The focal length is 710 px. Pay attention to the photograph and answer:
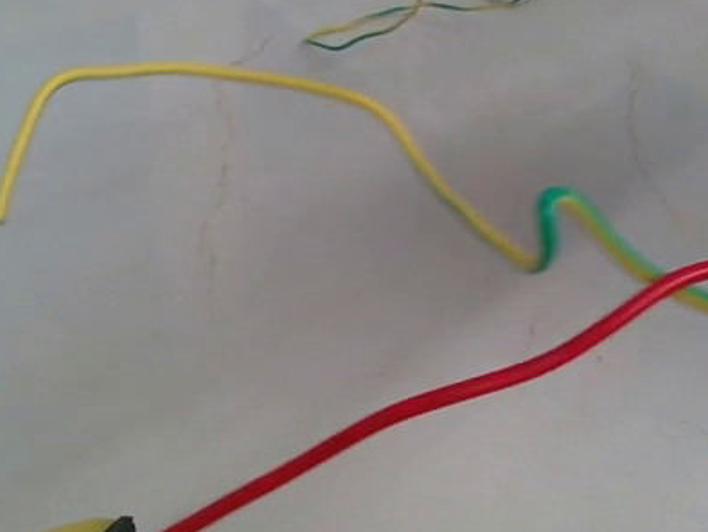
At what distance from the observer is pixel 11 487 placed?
10.05 inches

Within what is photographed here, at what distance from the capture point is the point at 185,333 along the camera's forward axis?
308mm

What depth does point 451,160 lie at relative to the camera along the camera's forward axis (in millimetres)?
410

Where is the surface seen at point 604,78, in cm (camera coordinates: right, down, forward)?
(17.9, -13.4, 49.5)

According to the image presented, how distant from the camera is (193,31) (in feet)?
1.50

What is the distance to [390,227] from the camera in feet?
1.21

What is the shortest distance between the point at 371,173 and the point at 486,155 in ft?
0.24

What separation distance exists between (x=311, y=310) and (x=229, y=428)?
0.07 metres

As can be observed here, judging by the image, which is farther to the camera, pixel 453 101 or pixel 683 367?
pixel 453 101

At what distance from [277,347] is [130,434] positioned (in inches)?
2.72

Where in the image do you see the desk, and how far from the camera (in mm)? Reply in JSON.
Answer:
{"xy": [105, 365], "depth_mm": 293}

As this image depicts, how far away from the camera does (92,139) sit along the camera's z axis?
0.38 m

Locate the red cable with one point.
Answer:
[426,396]

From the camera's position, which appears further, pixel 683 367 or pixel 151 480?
pixel 683 367

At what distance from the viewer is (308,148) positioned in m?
0.40

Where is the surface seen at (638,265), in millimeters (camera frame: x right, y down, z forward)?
(154, -1, 371)

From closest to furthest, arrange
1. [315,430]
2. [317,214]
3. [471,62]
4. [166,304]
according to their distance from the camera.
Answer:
[315,430], [166,304], [317,214], [471,62]

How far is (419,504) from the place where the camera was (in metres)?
0.27

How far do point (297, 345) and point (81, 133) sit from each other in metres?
0.17
